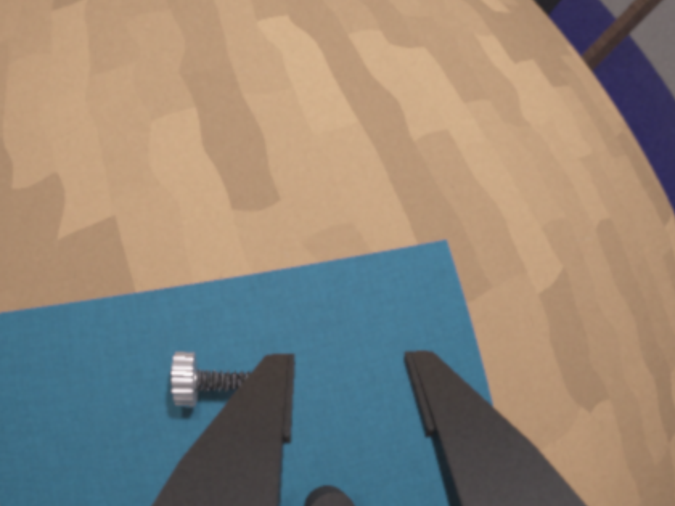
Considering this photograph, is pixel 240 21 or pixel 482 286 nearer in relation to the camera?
pixel 482 286

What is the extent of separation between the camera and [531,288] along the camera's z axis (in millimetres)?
366

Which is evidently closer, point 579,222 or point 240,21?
point 240,21

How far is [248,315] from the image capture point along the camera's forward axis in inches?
11.44

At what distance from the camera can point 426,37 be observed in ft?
1.477

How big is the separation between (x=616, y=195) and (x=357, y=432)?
47.3 centimetres

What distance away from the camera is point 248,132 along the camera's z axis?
34.1 centimetres

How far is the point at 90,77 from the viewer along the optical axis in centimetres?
31.8

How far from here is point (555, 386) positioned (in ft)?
1.112

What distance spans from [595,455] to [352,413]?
0.291 meters

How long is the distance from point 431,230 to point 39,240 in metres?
0.349

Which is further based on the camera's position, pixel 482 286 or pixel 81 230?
pixel 482 286

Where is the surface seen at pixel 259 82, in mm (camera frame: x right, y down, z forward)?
(-78, -170, 362)

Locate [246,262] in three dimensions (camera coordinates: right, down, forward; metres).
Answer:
(-0.072, 0.008, 0.304)

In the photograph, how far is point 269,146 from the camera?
341 mm

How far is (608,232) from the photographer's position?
1.403 ft

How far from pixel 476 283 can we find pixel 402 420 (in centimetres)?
14.2
